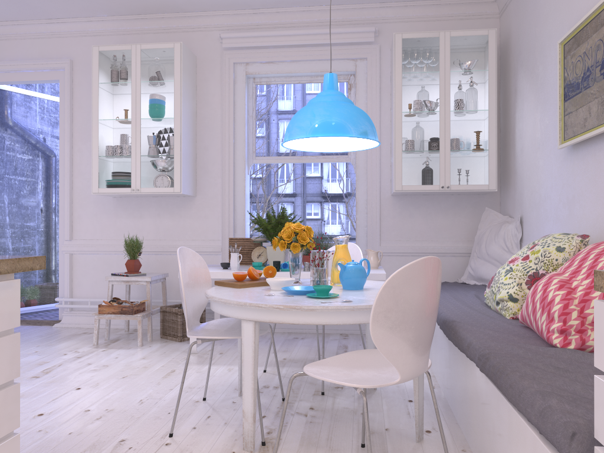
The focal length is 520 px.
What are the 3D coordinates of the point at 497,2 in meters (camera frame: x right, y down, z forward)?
(1.69, -1.94, 4.53)

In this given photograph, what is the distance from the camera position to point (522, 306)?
8.47 feet

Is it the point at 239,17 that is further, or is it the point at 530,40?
the point at 239,17

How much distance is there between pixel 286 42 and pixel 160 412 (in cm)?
336

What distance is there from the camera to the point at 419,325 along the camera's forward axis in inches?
66.4

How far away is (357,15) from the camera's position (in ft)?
15.4

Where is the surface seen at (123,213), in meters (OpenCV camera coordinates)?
(-1.69, -0.12, 4.97)

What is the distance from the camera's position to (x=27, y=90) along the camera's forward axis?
572 cm

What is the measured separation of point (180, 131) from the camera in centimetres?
450

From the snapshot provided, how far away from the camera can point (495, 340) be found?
2.10 m

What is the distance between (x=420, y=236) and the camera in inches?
183

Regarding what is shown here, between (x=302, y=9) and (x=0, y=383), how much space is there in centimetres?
410

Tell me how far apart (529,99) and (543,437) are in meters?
3.00

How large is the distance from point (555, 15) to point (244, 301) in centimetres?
267

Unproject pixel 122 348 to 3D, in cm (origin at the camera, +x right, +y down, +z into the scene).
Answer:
(-140, 95, 407)

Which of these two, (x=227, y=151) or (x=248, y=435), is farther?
(x=227, y=151)

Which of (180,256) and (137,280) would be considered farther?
(137,280)

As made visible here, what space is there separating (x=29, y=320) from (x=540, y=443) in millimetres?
4955

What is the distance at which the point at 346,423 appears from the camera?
2501mm

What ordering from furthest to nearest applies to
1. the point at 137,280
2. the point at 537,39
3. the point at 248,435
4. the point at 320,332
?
1. the point at 320,332
2. the point at 137,280
3. the point at 537,39
4. the point at 248,435

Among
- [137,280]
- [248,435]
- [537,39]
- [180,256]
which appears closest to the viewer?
[248,435]

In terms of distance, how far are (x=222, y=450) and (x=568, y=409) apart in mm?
1429

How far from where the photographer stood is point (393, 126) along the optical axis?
4299 mm
